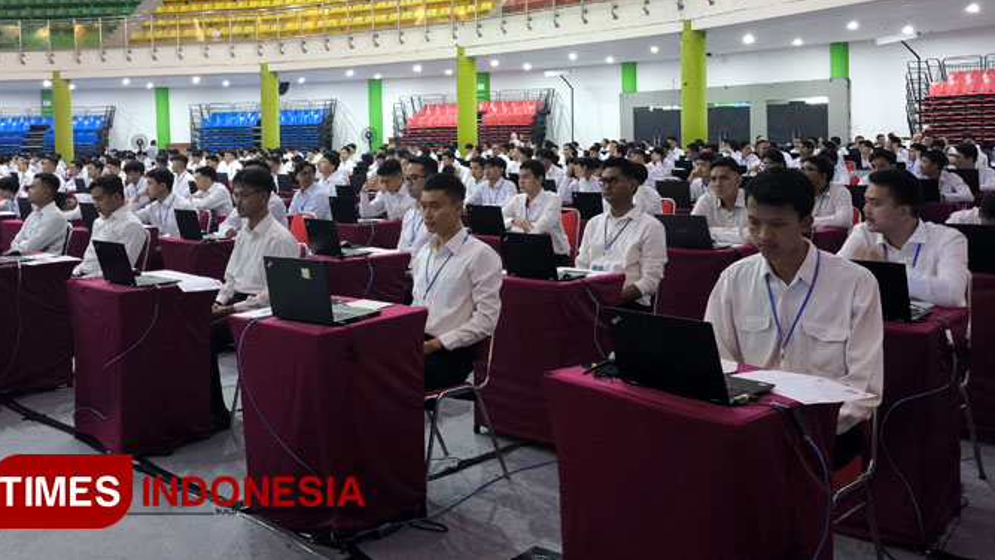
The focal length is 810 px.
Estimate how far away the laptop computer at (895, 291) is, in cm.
323.0
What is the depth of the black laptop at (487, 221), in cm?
718.0
